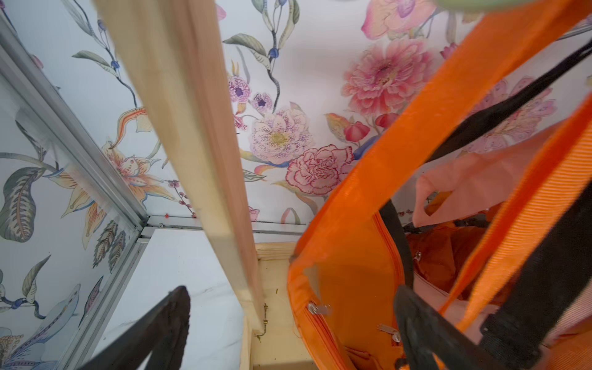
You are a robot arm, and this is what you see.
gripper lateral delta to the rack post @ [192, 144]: 3 cm to the left.
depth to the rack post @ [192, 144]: 7 cm.
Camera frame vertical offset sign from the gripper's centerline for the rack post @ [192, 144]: Up.
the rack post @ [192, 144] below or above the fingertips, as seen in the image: Above.
